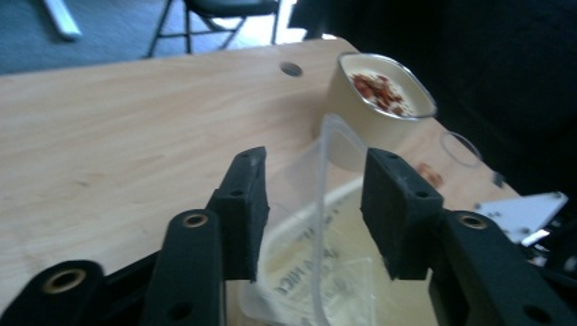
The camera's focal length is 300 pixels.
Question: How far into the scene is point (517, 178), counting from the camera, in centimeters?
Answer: 128.3 cm

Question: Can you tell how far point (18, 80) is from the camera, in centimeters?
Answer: 38.3 cm

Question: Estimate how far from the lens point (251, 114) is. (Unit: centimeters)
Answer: 48.1 cm

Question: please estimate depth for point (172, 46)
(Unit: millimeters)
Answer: 1420 mm

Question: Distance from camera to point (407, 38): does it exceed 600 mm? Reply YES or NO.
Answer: YES

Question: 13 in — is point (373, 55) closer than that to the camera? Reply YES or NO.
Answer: NO

